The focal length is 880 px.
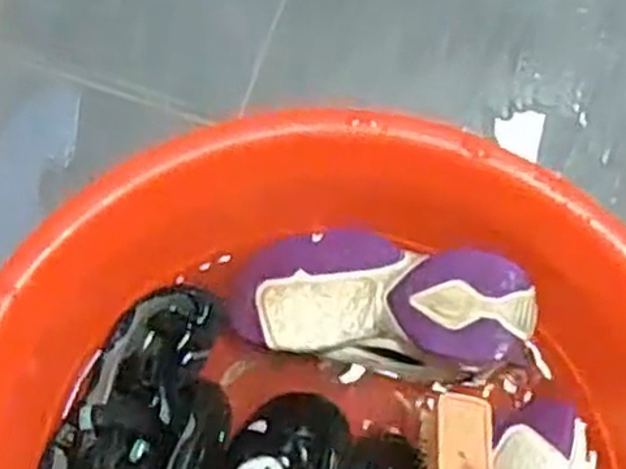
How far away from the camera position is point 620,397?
0.630 m

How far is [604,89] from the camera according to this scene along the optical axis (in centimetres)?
83.4

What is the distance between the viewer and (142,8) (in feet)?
2.747

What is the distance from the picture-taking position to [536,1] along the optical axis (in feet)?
2.844

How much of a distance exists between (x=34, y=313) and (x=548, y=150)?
1.587 feet

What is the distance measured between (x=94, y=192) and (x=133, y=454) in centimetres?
19.3

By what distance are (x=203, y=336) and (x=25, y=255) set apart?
160 mm

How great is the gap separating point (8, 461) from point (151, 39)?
0.410 metres

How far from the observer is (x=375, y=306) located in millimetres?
644

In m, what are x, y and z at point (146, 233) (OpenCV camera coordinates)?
(-0.119, 0.000, 0.621)

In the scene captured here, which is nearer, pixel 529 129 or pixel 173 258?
pixel 173 258

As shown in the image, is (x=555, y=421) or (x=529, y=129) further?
(x=529, y=129)

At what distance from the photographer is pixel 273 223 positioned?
0.660m

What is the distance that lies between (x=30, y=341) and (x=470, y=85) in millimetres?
472

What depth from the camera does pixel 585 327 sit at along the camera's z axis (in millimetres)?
648

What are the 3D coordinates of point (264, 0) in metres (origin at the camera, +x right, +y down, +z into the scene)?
(-0.046, -0.209, 0.835)

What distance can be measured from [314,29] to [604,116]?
272 mm

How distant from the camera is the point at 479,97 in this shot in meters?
0.841

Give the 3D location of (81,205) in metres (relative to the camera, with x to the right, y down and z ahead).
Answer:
(-0.154, -0.018, 0.579)

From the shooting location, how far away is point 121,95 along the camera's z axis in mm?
788
